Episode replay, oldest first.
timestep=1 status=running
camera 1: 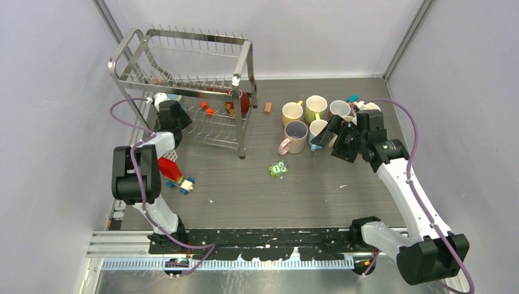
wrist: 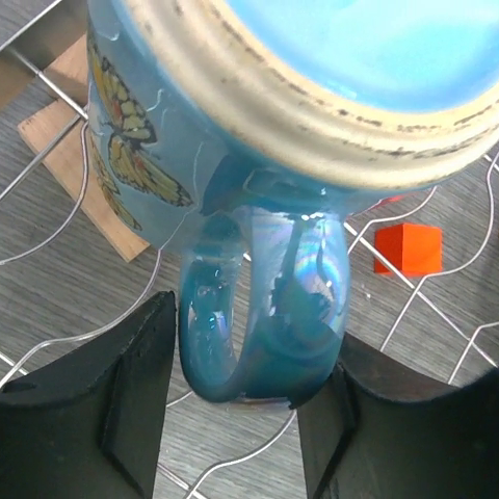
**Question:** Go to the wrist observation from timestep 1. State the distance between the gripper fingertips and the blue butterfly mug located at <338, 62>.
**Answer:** 9.8 centimetres

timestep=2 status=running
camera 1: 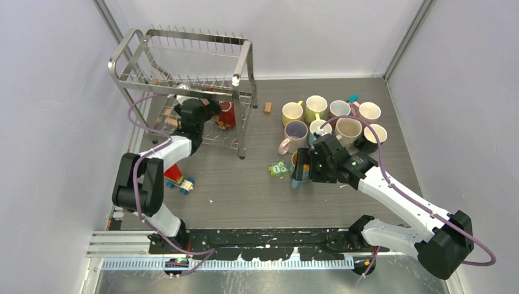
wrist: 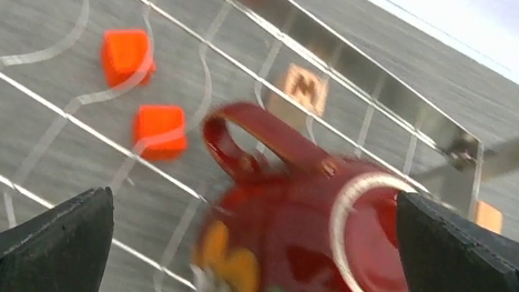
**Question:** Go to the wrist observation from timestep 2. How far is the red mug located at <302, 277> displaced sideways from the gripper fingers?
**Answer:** 1.8 centimetres to the right

